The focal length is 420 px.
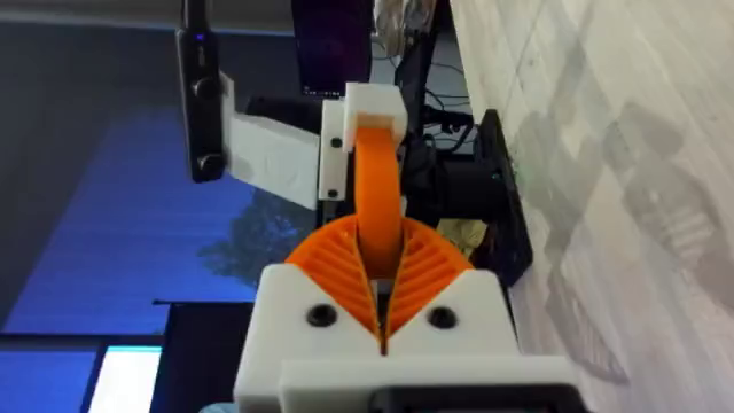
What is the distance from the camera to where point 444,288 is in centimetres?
15.5

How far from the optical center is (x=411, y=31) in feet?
4.866

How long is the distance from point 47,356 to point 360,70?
6.965 feet

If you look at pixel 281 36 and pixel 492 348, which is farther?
pixel 281 36

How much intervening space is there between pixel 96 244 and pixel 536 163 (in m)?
2.636

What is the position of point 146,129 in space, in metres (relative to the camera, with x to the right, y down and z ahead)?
(-1.515, -0.478, 2.812)

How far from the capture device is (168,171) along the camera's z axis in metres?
2.659

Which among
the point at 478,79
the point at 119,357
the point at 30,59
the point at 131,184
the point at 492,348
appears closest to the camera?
the point at 492,348

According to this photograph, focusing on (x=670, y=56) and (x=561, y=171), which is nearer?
(x=670, y=56)

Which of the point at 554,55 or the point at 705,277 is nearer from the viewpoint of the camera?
the point at 705,277

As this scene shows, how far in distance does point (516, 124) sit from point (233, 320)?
1722 millimetres

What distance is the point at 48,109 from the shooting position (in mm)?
2815

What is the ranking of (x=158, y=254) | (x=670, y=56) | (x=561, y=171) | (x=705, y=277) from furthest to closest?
1. (x=158, y=254)
2. (x=561, y=171)
3. (x=670, y=56)
4. (x=705, y=277)

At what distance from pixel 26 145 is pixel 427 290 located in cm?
335.4

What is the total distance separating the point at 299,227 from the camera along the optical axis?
8.374ft

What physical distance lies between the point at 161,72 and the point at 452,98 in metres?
2.141

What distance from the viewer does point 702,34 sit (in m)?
0.209

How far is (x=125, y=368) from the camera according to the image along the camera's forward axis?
2119mm

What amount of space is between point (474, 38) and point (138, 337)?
229.1 centimetres

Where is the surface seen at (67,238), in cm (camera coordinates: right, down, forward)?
(-173.1, 21.5, 237.7)

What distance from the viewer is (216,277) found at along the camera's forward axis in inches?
92.51

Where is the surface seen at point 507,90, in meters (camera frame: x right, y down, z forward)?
(0.149, -0.122, 0.463)

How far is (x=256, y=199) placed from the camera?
261.8cm
